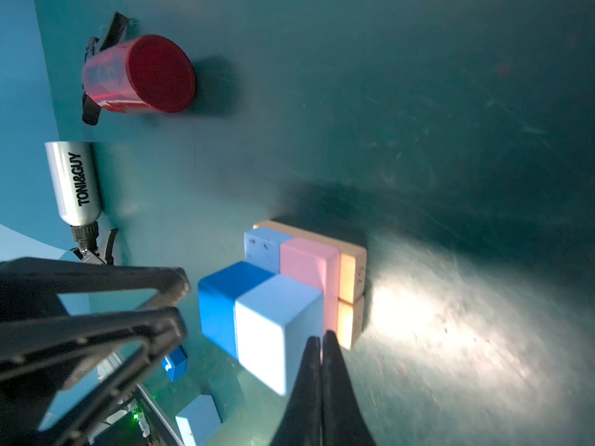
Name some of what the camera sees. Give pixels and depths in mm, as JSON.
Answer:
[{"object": "pale blue cube", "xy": [278, 320], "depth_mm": 103}, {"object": "pink block", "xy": [305, 258], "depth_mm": 125}, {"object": "flat light blue block", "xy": [262, 245], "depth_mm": 143}]

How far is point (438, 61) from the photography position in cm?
9.5

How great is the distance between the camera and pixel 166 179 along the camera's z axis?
0.861 feet

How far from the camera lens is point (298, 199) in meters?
0.158

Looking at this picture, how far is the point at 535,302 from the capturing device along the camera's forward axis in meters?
0.093

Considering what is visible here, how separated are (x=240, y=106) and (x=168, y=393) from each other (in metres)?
0.400

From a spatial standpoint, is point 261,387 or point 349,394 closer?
point 349,394

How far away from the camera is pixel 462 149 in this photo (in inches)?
3.80

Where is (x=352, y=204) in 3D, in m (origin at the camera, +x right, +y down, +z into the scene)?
(0.031, -0.010, 0.134)

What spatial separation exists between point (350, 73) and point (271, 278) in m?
0.106

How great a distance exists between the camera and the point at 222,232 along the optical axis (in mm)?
218

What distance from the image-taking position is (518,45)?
0.258 ft

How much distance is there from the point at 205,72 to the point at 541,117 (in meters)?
0.203

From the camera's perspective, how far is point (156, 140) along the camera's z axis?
258 mm

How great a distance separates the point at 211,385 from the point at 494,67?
13.54 inches

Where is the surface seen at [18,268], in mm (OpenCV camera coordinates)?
(-126, 19, 125)

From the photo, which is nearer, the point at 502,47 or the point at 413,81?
the point at 502,47
